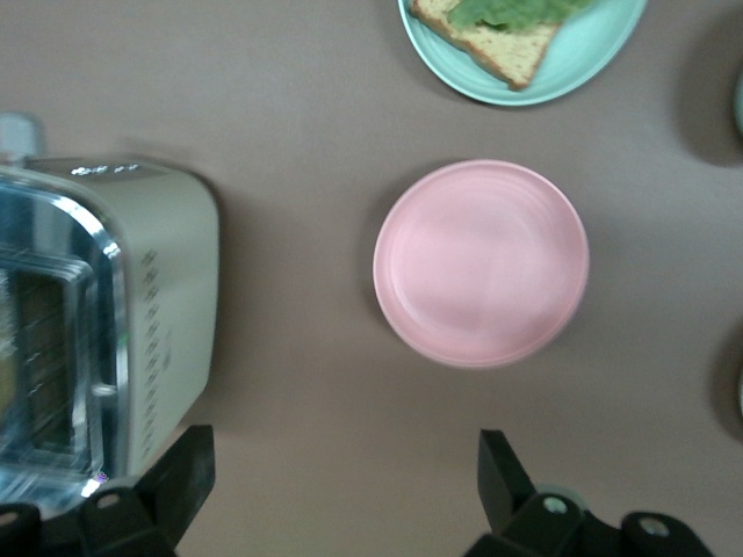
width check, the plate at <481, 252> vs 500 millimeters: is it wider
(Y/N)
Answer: N
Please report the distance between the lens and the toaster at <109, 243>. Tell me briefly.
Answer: From the lens, the toaster at <109, 243> is about 26.8 centimeters away.
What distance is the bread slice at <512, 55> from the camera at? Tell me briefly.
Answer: From where the picture was taken, the bread slice at <512, 55> is about 36.5 centimeters away.
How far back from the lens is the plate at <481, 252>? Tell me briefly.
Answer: The camera is separated from the plate at <481, 252> by 43.1 centimeters.
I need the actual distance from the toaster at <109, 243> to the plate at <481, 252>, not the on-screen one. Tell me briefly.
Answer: The estimated distance from the plate at <481, 252> to the toaster at <109, 243> is 30.8 centimeters.
